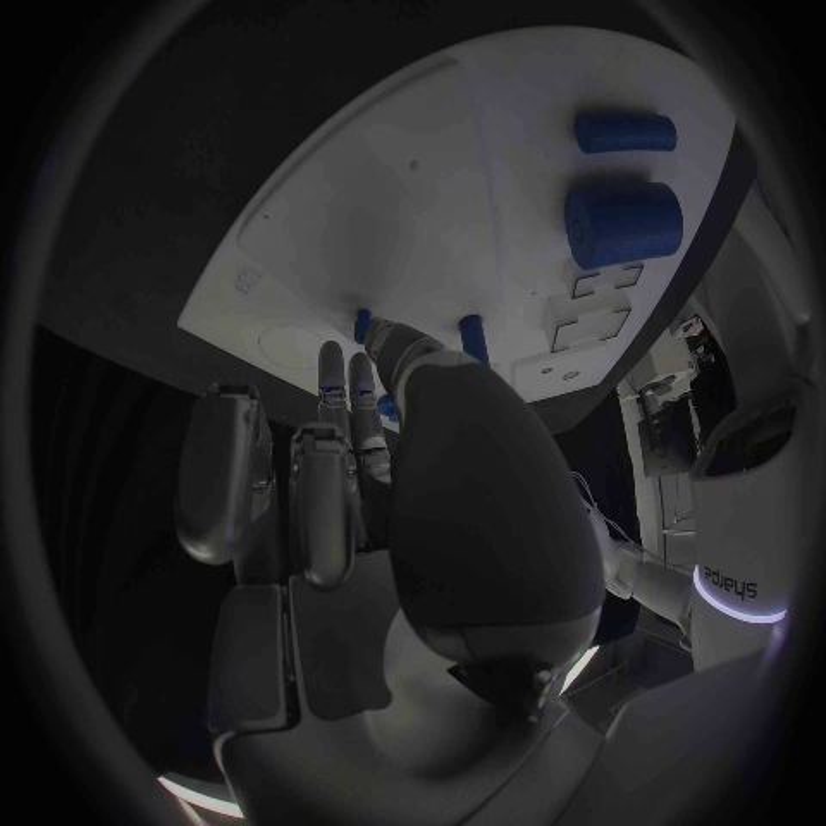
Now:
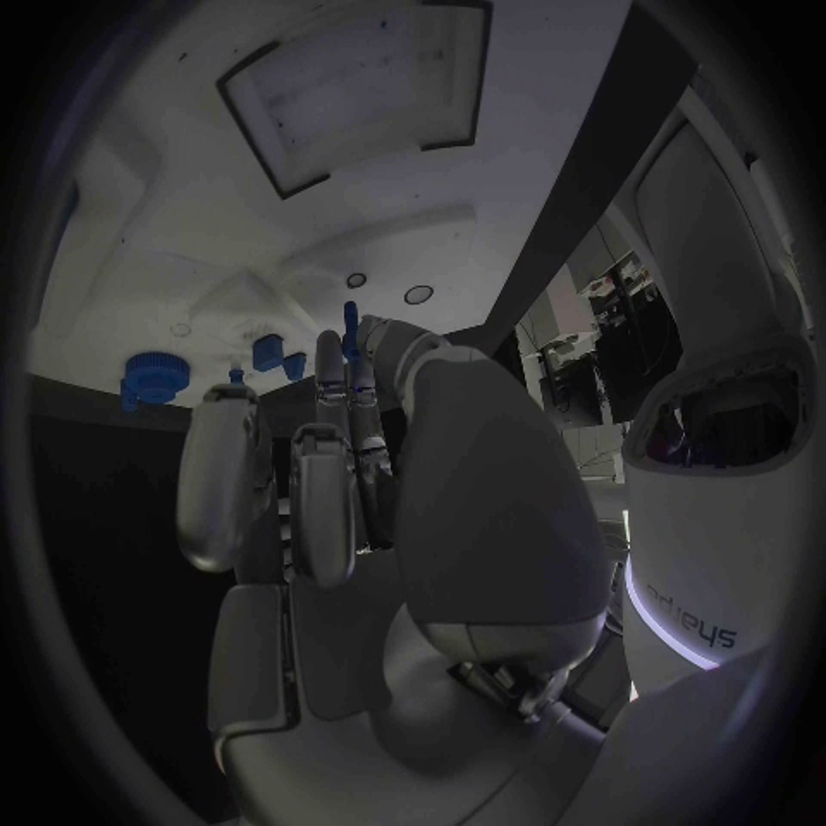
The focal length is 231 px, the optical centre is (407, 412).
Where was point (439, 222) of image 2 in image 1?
[591, 347]
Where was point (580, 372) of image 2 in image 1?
[678, 414]
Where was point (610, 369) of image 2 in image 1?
[705, 409]
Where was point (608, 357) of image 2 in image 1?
[703, 397]
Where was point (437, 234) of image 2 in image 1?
[589, 352]
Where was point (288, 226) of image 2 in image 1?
[530, 348]
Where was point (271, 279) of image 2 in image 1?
[508, 366]
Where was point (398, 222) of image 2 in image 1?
[574, 348]
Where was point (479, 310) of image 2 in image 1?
[598, 377]
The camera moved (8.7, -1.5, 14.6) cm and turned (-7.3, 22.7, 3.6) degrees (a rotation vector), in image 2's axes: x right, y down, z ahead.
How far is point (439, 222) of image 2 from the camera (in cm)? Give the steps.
In image 1: (591, 347)
Lens distortion: too large to triangulate
Depth by eye: about 10.6 cm
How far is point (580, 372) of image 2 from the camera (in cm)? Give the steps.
In image 1: (678, 414)
Lens distortion: too large to triangulate
Depth by eye: about 127.6 cm
